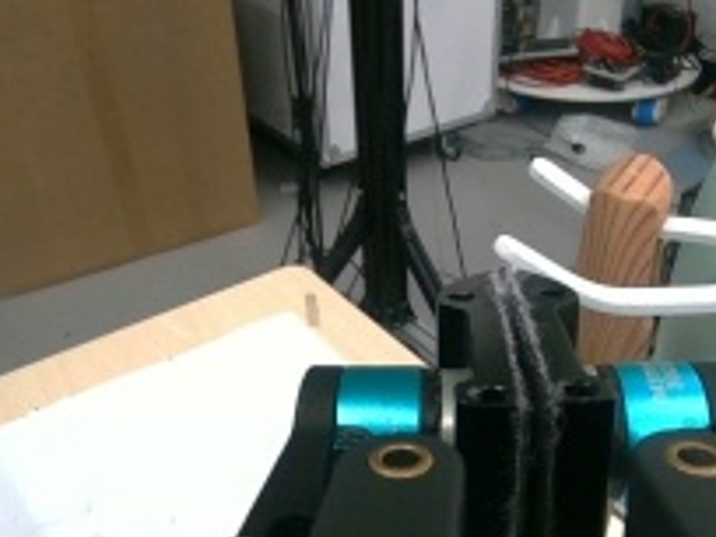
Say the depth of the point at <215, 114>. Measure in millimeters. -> around 2113 mm
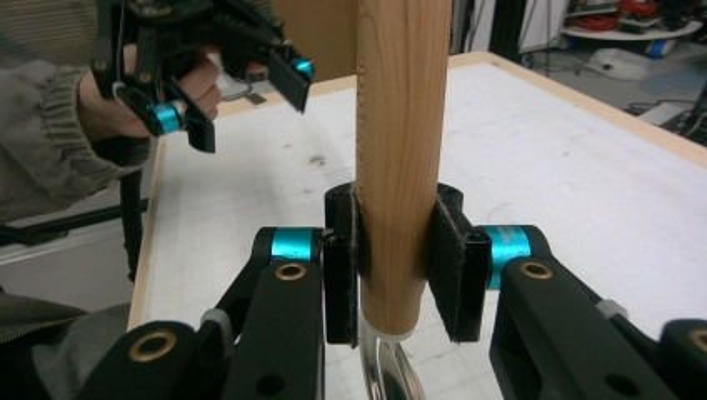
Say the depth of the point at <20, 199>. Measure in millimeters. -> around 304 mm
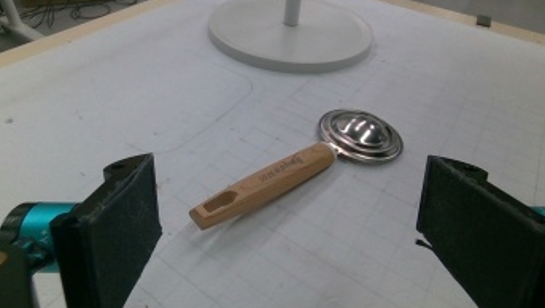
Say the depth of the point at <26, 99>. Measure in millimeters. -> around 307 mm
